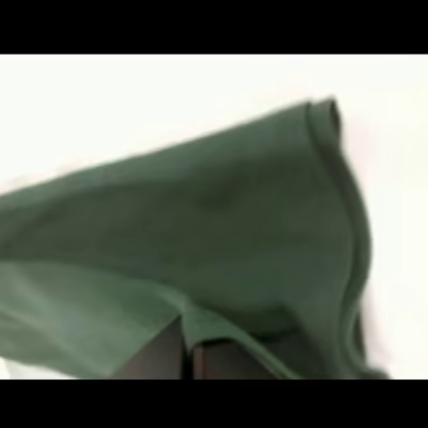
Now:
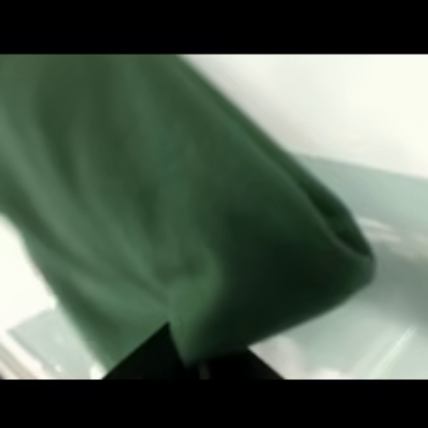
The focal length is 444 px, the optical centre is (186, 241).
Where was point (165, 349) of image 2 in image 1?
on the gripper
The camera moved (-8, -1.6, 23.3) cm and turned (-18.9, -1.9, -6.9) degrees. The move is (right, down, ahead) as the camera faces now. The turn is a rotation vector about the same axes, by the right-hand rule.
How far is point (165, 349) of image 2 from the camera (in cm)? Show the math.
Same point in image 1: it moves with the camera, so can't triangulate
Estimated depth: about 15.2 cm
